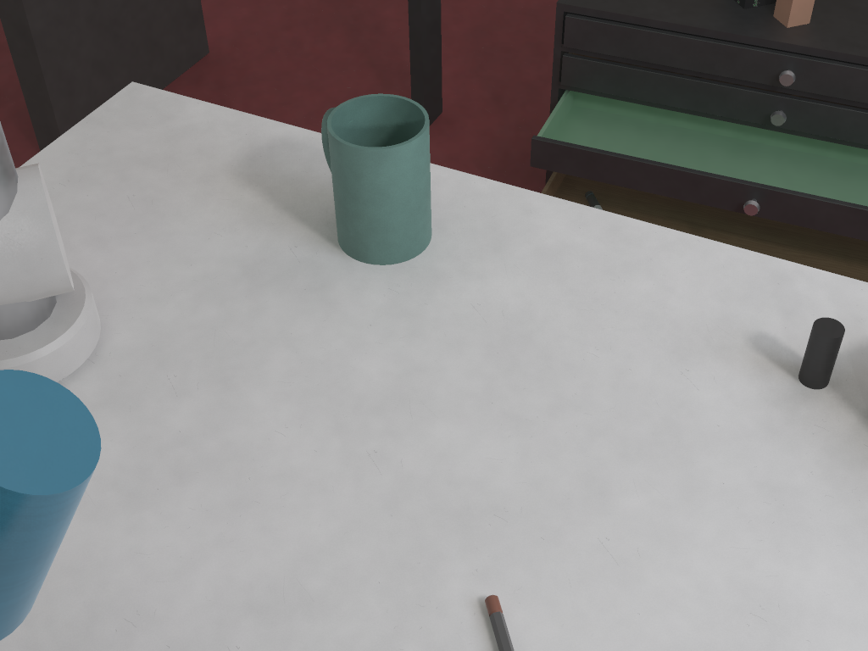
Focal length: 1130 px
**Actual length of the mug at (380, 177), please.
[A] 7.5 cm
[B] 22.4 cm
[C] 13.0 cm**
C

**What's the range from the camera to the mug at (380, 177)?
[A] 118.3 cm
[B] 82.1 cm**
B

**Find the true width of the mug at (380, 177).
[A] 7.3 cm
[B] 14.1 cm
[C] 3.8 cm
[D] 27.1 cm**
A

